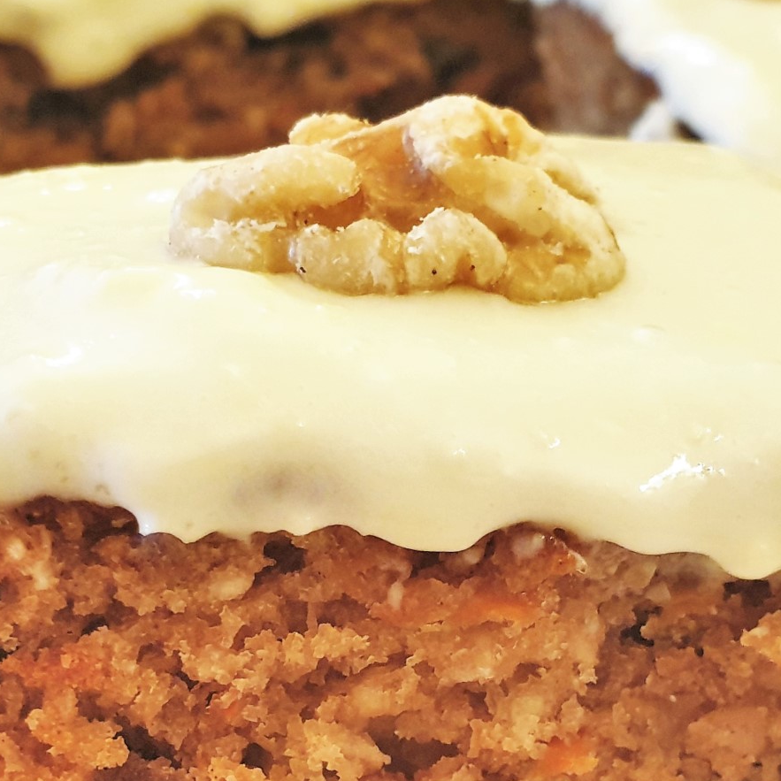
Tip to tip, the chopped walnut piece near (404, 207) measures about 2.8 cm.
